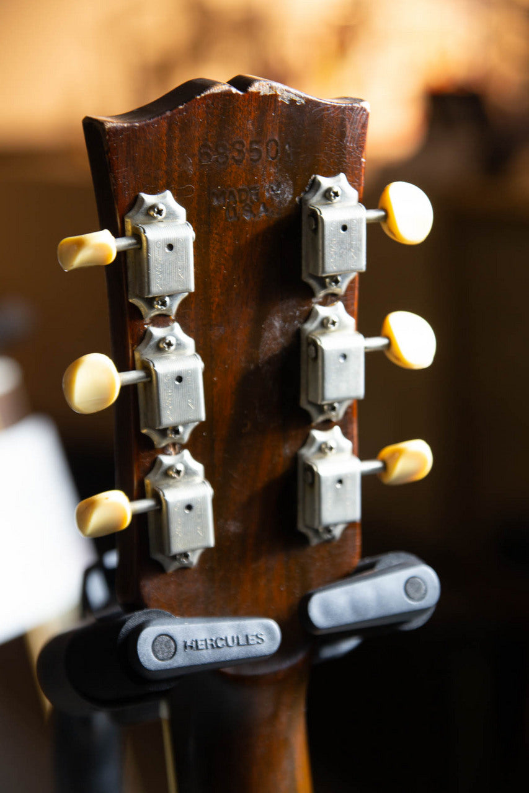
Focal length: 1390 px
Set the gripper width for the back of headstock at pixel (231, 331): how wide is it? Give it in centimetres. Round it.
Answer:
~7cm
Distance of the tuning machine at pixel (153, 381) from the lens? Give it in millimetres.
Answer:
~370mm
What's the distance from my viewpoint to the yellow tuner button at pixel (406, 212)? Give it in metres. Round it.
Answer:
~0.39m
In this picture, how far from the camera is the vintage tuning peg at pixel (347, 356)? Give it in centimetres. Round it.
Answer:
~39cm
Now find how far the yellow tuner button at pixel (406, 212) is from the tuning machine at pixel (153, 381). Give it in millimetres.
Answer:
~86mm
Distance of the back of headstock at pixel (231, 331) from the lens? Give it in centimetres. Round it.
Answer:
~39cm
